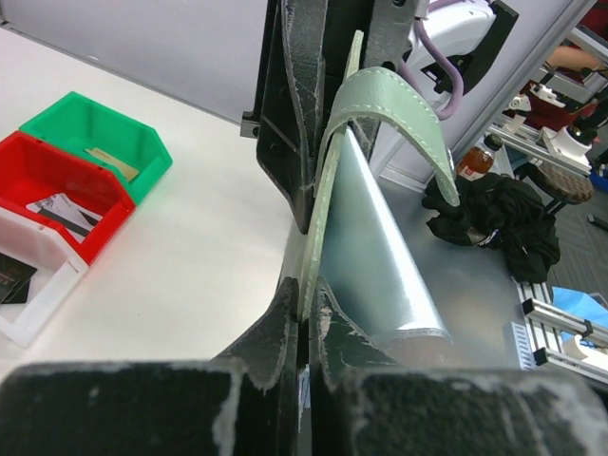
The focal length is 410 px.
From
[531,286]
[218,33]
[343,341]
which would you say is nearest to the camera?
[343,341]

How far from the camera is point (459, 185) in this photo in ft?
2.974

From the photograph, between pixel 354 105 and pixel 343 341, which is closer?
pixel 343 341

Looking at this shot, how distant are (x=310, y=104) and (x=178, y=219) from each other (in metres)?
0.532

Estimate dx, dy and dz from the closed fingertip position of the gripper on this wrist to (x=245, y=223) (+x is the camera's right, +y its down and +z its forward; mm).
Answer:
(-102, -26, 568)

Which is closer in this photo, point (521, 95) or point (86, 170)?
point (86, 170)

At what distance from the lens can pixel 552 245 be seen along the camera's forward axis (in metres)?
0.931

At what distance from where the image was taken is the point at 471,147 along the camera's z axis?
93.2cm

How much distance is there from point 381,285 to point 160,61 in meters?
0.911

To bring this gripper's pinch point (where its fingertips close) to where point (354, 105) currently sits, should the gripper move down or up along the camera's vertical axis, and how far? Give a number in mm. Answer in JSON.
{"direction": "up", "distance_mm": 64}

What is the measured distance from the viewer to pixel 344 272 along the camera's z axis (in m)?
0.145

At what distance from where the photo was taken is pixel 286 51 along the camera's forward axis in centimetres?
18.3

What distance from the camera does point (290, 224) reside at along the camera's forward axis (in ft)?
2.475

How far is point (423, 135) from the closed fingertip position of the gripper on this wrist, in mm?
71

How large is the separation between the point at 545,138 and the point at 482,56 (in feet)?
3.648

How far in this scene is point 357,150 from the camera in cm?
16.4

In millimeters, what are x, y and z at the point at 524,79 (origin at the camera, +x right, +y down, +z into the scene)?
(422, -284, 774)

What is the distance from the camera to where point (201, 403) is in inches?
1.26

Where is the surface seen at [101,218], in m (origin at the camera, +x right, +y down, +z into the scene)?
(-0.304, -0.015, 0.617)

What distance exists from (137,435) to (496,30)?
0.556 m

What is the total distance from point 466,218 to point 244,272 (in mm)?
504

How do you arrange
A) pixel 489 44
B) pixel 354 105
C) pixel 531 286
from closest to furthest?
pixel 354 105 < pixel 489 44 < pixel 531 286

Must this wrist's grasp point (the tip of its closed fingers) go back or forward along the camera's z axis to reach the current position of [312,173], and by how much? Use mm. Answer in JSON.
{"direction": "forward", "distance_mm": 29}

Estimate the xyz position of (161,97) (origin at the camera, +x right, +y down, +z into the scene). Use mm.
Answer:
(-293, -269, 848)

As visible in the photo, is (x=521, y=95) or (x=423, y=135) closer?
(x=423, y=135)

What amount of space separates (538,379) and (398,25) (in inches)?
7.66

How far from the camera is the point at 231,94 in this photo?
919 mm
